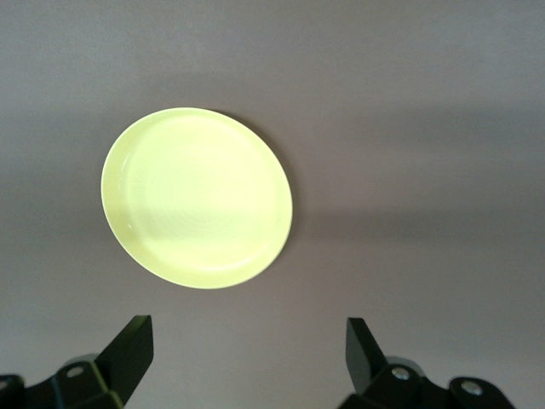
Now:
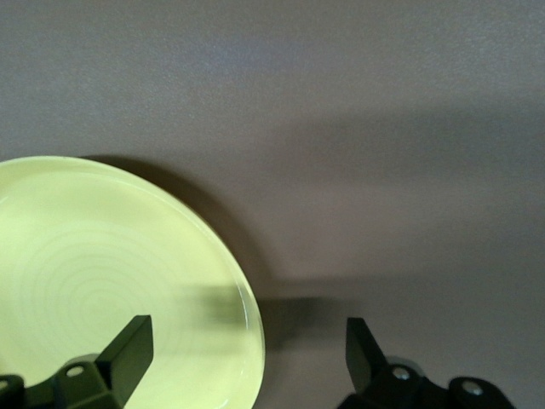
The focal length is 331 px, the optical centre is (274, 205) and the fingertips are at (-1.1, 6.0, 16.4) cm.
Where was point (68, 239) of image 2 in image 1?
[187, 154]
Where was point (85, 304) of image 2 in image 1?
[188, 192]
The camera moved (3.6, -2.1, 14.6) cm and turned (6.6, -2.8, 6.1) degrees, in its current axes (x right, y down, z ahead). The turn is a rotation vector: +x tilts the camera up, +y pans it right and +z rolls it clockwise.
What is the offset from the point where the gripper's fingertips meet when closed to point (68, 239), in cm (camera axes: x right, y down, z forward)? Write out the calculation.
Same point in image 1: (187, 154)
Lens distortion: small
Corrected for the turn = (187, 154) rotated by (-6.6, 2.8, -6.1) degrees = (202, 201)
Parallax in x = 202 − 68 = 134 px
Pixels from centre = 202 − 274 = -72 px
Depth = (focal length × move right − pixels from centre × move ahead) / parallax = (331 × 3.6 − (-72) × 14.6) / 134 = (1191.6 − (-1051.2)) / 134 = 2242.8 / 134 = 16.7 cm
Right of the camera = (x − centre x) × depth / focal length = (68 − 274) × 16.7 / 331 = -10.4 cm
Down from the camera = (y − centre y) × depth / focal length = (239 − 205) × 16.7 / 331 = 1.7 cm
Offset = (right, down, depth) − fingertips = (-10.4, 1.7, 16.7) − (-1.1, 6.0, 16.4) = (-9.3, -4.3, 0.3) cm
Between the fingers? no
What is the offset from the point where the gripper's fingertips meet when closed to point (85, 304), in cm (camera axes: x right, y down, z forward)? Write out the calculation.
Same point in image 1: (188, 192)
Lens distortion: small
Corrected for the turn = (188, 192) rotated by (-6.6, 2.8, -6.1) degrees = (206, 238)
Parallax in x = 206 − 85 = 121 px
Pixels from centre = 206 − 274 = -68 px
Depth = (focal length × move right − pixels from centre × move ahead) / parallax = (331 × 3.6 − (-68) × 14.6) / 121 = (1191.6 − (-992.8)) / 121 = 2184.4 / 121 = 18.1 cm
Right of the camera = (x − centre x) × depth / focal length = (85 − 274) × 18.1 / 331 = -10.3 cm
Down from the camera = (y − centre y) × depth / focal length = (304 − 205) × 18.1 / 331 = 5.4 cm
Offset = (right, down, depth) − fingertips = (-10.3, 5.4, 18.1) − (-1.1, 6.0, 16.4) = (-9.2, -0.6, 1.7) cm
Between the fingers? no
